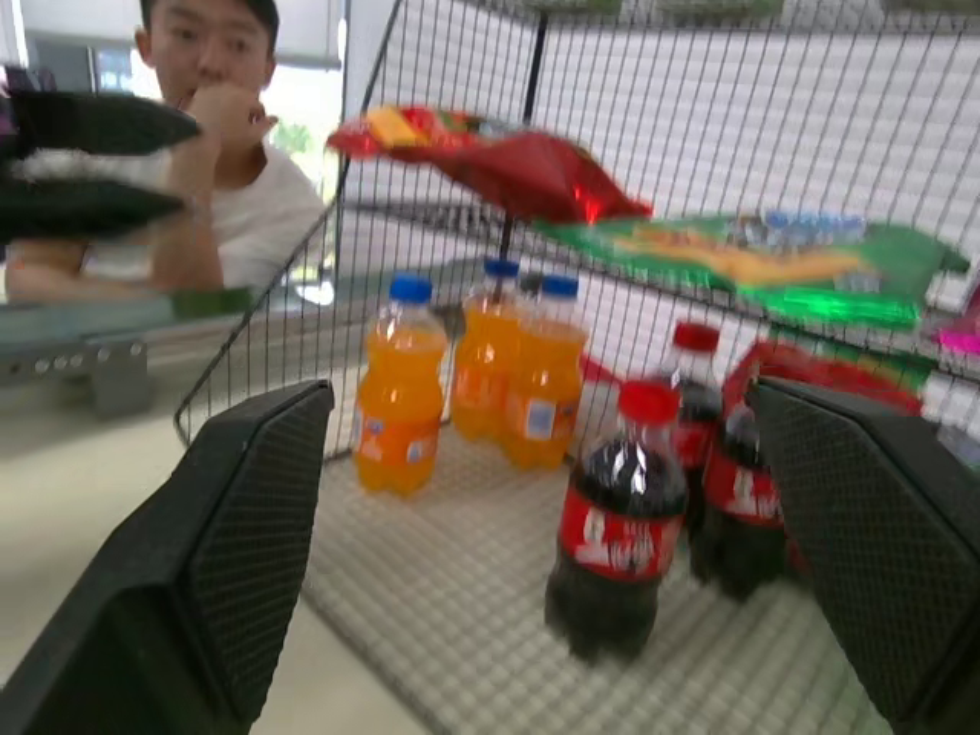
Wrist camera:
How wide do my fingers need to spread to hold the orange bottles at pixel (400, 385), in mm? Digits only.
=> 56
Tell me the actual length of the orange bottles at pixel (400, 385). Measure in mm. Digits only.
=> 151
